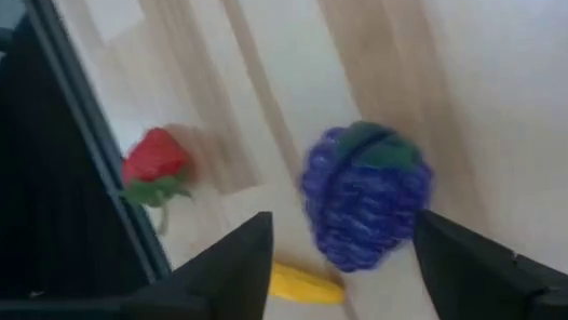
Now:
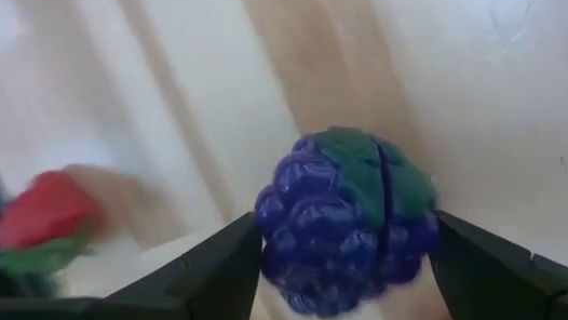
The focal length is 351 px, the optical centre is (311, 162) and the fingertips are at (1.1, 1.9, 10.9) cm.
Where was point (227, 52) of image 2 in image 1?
[302, 39]
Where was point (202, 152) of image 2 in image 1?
[275, 118]
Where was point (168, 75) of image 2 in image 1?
[254, 55]
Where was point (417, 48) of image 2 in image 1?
[457, 40]
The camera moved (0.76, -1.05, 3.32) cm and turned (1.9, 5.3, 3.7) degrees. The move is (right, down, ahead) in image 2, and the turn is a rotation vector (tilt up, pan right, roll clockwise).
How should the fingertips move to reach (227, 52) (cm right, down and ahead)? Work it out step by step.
Match in image 1: (302, 39)
Lens distortion: small
With the camera's turn undone = (302, 39) rotated by (-1.9, -5.3, -3.7) degrees = (262, 53)
Shift in x = 262 - 227 = 35 px
Pixels from centre = 262 - 311 = -49 px
Depth = (focal length * move right - pixels from centre * move ahead) / shift = (351 * 0.76 - (-49) * 3.32) / 35 = (266.76 - (-162.68)) / 35 = 429.44 / 35 = 12.3 cm
Right of the camera = (x - centre x) * depth / focal length = (227 - 311) * 12.3 / 351 = -2.9 cm
Down from the camera = (y - centre y) * depth / focal length = (52 - 162) * 12.3 / 351 = -3.9 cm
Offset = (right, down, depth) - fingertips = (-2.9, -3.9, 12.3) - (1.1, 1.9, 10.9) = (-4.0, -5.8, 1.4) cm
Between the fingers? no
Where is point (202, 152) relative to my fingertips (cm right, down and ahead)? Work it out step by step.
Match in image 1: (275, 118)
Lens distortion: small
With the camera's turn undone = (275, 118) rotated by (-1.9, -5.3, -3.7) degrees = (240, 133)
Shift in x = 240 - 202 = 38 px
Pixels from centre = 240 - 311 = -71 px
Depth = (focal length * move right - pixels from centre * move ahead) / shift = (351 * 0.76 - (-71) * 3.32) / 38 = (266.76 - (-235.72)) / 38 = 502.48 / 38 = 13.2 cm
Right of the camera = (x - centre x) * depth / focal length = (202 - 311) * 13.2 / 351 = -4.1 cm
Down from the camera = (y - centre y) * depth / focal length = (152 - 162) * 13.2 / 351 = -0.4 cm
Offset = (right, down, depth) - fingertips = (-4.1, -0.4, 13.2) - (1.1, 1.9, 10.9) = (-5.2, -2.3, 2.3) cm
Between the fingers? no
